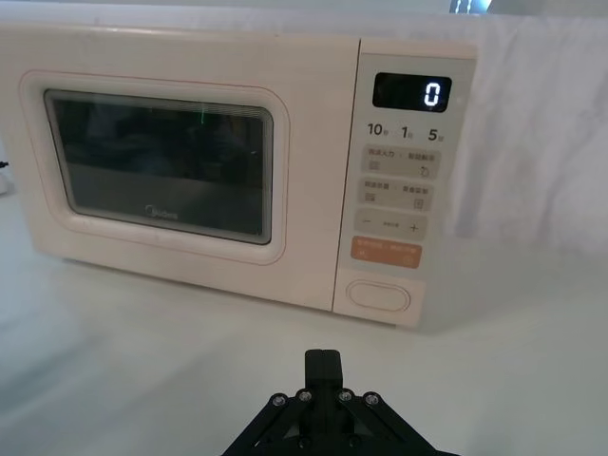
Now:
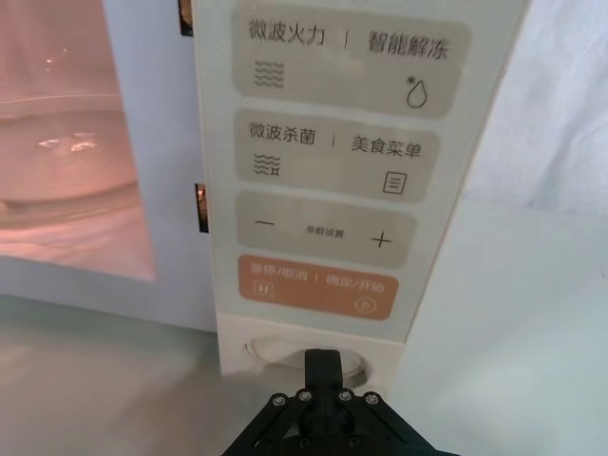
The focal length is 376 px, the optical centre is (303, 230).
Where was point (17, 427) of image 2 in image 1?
[233, 326]
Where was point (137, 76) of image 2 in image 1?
[325, 165]
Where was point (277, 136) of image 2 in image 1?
[375, 186]
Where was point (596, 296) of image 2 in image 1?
[559, 295]
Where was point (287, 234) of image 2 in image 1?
[375, 225]
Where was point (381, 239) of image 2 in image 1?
[414, 227]
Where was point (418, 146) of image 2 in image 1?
[426, 190]
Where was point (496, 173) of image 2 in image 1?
[501, 223]
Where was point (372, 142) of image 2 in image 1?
[410, 188]
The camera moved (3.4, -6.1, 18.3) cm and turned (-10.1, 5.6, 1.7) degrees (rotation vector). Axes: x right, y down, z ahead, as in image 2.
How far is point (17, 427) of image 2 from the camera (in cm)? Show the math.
Same point in image 1: (233, 326)
Lens distortion: small
Corrected for the turn = (233, 326) rotated by (10.1, -5.6, -1.7) degrees = (199, 262)
Parallax in x = 199 - 17 = 182 px
Pixels from centre = 199 - 303 = -104 px
Depth = (focal length * move right - pixels from centre * move ahead) / parallax = (376 * 3.4 - (-104) * 18.3) / 182 = (1278.4 - (-1903.2)) / 182 = 3181.6 / 182 = 17.5 cm
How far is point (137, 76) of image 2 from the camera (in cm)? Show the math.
Same point in image 1: (325, 165)
Lens distortion: small
Corrected for the turn = (325, 165) rotated by (10.1, -5.6, -1.7) degrees = (285, 94)
Parallax in x = 285 - 137 = 148 px
Pixels from centre = 285 - 303 = -18 px
Depth = (focal length * move right - pixels from centre * move ahead) / parallax = (376 * 3.4 - (-18) * 18.3) / 148 = (1278.4 - (-329.4)) / 148 = 1607.8 / 148 = 10.9 cm
